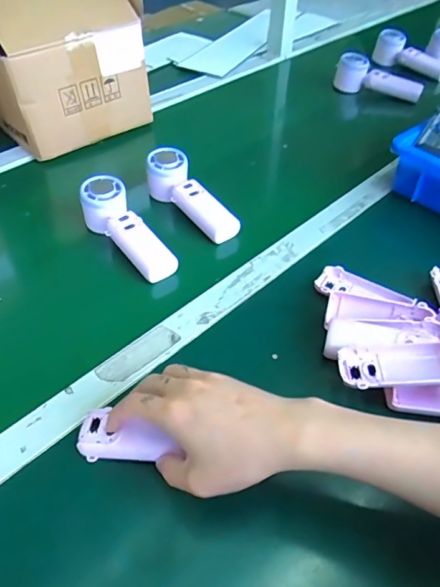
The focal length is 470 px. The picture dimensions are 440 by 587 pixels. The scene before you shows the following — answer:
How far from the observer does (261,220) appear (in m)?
1.186

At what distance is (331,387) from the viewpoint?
0.468 m

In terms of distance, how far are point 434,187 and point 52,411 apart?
52.8 centimetres

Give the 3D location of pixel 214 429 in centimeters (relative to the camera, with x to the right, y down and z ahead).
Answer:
(-0.4, 9.5, 32.6)

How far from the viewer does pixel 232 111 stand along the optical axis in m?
1.086

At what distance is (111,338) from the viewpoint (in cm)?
96.7

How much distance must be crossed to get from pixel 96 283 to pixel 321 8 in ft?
3.583

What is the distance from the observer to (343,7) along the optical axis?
1351mm

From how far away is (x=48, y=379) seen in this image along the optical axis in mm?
951

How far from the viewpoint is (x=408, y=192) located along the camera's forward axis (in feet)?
2.109

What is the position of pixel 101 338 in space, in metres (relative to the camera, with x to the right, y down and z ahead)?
(-0.247, 0.094, 0.968)

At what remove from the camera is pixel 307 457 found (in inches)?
12.02

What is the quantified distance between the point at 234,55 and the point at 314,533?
0.952 meters

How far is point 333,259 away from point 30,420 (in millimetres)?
418

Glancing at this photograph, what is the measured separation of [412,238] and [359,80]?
0.403 metres

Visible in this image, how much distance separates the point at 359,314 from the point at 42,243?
0.577 m

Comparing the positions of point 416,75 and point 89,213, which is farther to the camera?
point 416,75

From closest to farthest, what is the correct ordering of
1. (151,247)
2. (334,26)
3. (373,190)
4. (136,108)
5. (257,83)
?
(151,247) → (373,190) → (136,108) → (257,83) → (334,26)

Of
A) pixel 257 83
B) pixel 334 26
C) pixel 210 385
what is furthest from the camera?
pixel 334 26

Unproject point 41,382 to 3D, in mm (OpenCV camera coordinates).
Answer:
(-362, 182, 945)

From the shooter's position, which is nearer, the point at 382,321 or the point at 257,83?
the point at 382,321

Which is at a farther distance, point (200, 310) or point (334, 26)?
point (334, 26)

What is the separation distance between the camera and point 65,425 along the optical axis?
1.356 ft
